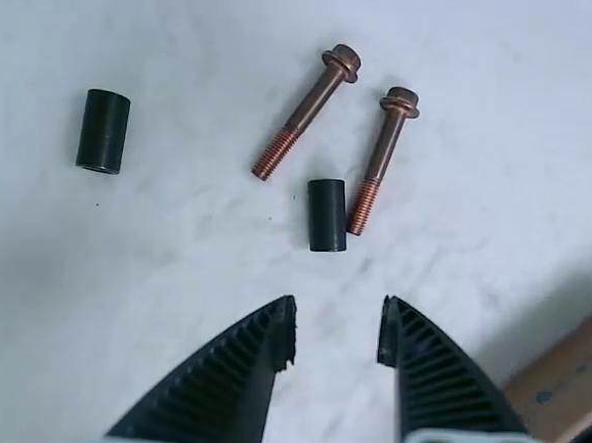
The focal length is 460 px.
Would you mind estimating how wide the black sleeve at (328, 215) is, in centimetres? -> Around 1.9 centimetres, I'd say.
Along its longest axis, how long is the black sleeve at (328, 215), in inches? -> Roughly 1.3 inches.
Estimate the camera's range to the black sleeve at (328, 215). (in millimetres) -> Looks like 220 millimetres.
